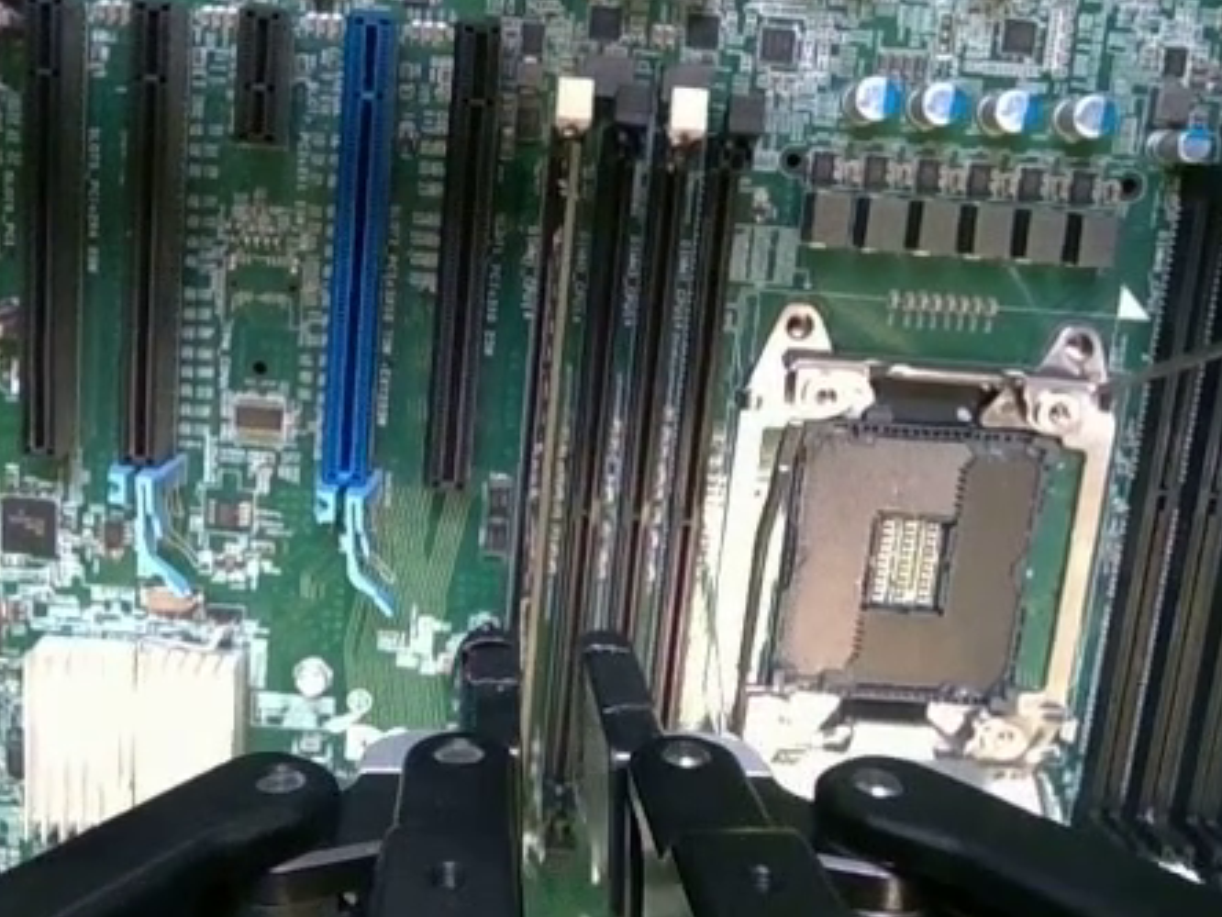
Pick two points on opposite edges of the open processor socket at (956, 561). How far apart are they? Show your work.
Physical span ≈ 7.7 cm
Edges: (722, 532), (1090, 579)
Span in pixels = sqrt((1090 - 722)^2 + (579 - 532)^2) = 371 px
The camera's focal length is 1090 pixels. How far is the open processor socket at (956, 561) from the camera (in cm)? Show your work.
Depth = focal length * physical span / span in pixels = 1090 * 7.7 / 371 = 22.6 cm
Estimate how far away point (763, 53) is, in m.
0.21
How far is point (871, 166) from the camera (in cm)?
20.9
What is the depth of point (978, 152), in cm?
20.9
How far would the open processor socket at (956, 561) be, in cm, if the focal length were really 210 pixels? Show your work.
Depth = focal length * physical span / span in pixels = 210 * 7.7 / 371 = 4.4 cm
